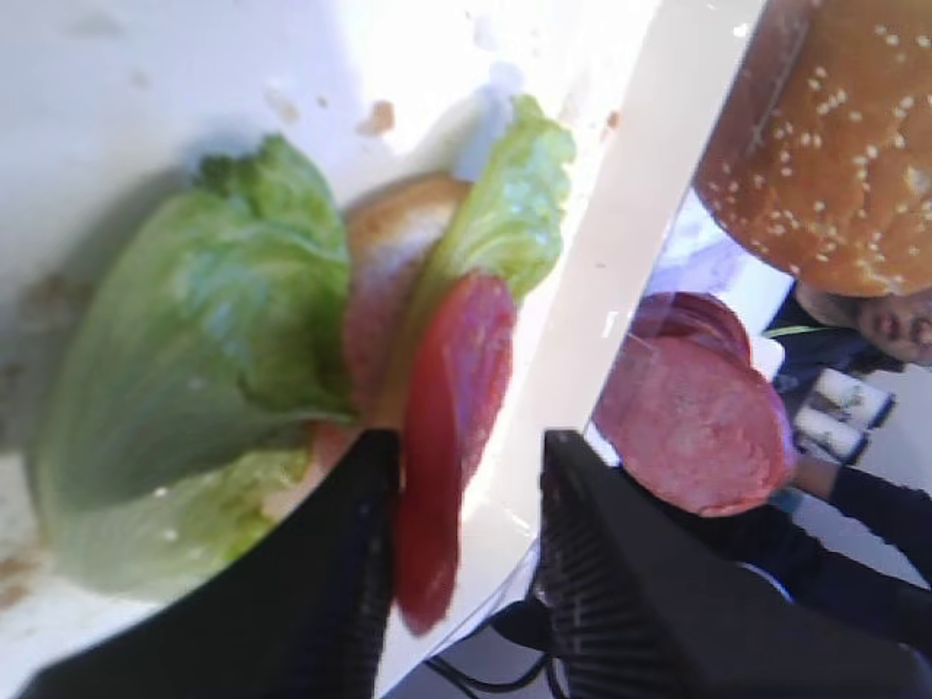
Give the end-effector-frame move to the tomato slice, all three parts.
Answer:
4 mm left, then 12 mm up, then 6 mm back
